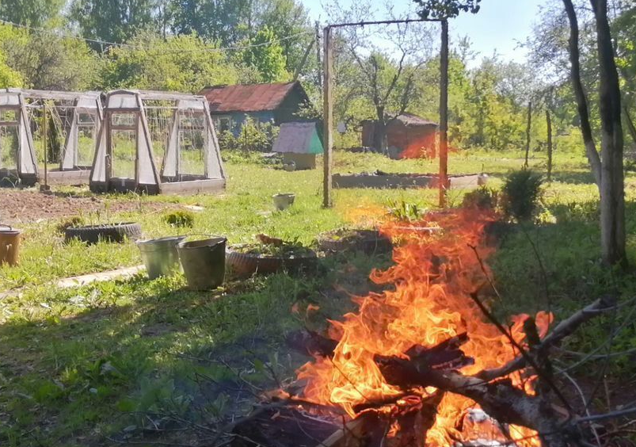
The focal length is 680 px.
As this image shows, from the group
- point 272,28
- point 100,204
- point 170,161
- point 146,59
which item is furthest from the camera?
point 272,28

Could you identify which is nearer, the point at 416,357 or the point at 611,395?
the point at 416,357

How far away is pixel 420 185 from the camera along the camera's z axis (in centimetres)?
1850

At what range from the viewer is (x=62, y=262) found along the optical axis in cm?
922

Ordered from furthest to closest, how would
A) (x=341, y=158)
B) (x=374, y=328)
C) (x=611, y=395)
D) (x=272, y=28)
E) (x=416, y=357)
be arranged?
(x=272, y=28)
(x=341, y=158)
(x=611, y=395)
(x=374, y=328)
(x=416, y=357)

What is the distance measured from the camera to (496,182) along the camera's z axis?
19120 millimetres

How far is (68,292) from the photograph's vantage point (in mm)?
7894

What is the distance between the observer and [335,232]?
434 inches

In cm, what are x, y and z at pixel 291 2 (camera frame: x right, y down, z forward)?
(-249, -2039, 6105)

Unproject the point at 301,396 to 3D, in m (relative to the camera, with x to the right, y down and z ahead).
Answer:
(-0.09, 0.92, 3.69)

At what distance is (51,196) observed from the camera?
1620 cm

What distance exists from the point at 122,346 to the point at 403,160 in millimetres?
27684

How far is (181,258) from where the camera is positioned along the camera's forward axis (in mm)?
7690

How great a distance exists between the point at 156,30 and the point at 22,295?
5235 centimetres

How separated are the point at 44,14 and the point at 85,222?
49650 millimetres

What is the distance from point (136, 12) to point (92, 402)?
58.8 meters

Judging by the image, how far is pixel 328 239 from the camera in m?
10.4

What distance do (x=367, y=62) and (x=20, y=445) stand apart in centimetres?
3417

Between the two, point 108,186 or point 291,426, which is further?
point 108,186

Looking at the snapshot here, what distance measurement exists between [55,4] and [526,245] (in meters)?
55.9

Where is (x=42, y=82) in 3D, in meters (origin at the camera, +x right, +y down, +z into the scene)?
(-17.32, -8.89, 41.89)

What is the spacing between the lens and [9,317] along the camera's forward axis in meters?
7.09
